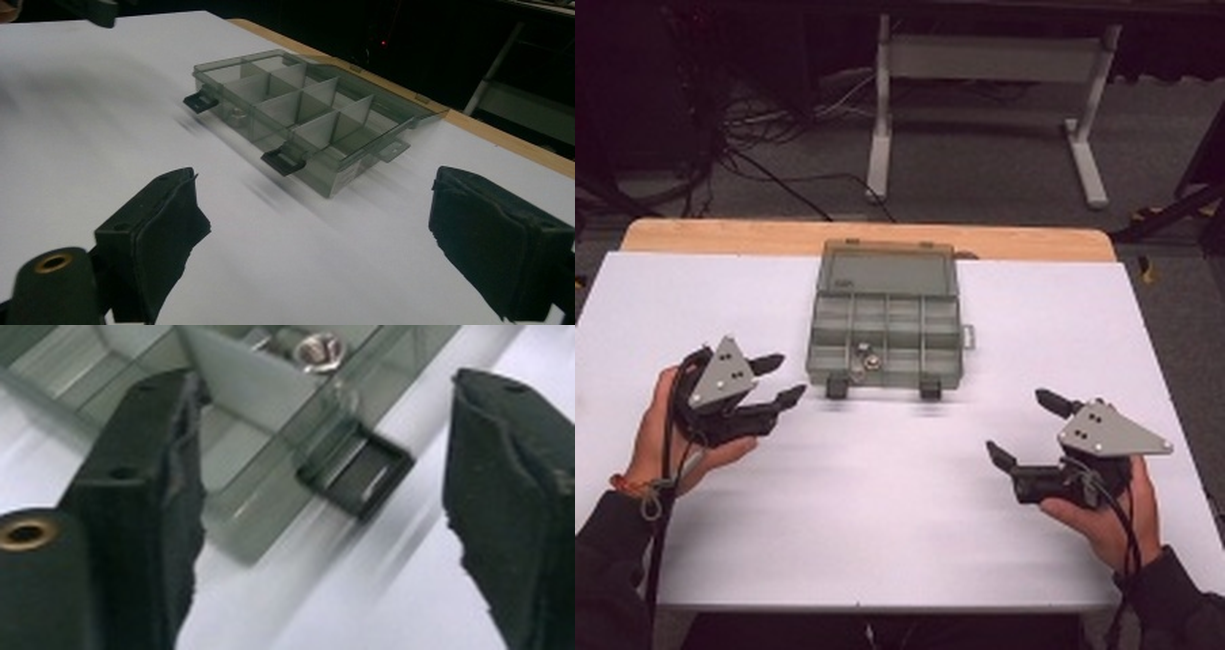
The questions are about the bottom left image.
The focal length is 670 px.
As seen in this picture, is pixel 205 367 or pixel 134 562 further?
pixel 205 367

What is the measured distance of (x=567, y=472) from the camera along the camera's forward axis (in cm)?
8.1

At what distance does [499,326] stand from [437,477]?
0.076 metres

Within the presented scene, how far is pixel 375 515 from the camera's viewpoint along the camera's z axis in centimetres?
21.4

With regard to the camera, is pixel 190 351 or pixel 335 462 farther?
pixel 190 351

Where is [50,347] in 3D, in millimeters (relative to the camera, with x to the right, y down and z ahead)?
(-97, -57, 271)

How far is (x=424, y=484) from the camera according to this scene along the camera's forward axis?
217 mm

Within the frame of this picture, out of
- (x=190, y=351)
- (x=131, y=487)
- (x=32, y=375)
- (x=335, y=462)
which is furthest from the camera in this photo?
(x=32, y=375)

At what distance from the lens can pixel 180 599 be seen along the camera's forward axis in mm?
93

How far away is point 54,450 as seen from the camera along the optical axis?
261 mm

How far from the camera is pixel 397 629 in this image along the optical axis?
19.0 centimetres

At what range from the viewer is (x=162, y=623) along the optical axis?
87 millimetres

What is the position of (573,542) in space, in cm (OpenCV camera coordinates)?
(3.4, 0.7, 8.1)

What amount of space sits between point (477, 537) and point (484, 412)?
19 mm

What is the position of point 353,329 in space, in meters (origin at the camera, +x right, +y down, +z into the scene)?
(0.025, -0.059, 0.246)

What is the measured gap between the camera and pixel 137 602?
8.5cm

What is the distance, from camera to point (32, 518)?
0.260 ft

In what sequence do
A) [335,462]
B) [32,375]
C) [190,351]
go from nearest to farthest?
1. [335,462]
2. [190,351]
3. [32,375]

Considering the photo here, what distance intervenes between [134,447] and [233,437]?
0.518 ft

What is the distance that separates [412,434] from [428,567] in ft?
0.170

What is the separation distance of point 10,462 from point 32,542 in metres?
0.203

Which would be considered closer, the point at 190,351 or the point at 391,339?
the point at 391,339

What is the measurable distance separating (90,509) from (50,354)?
21.6cm
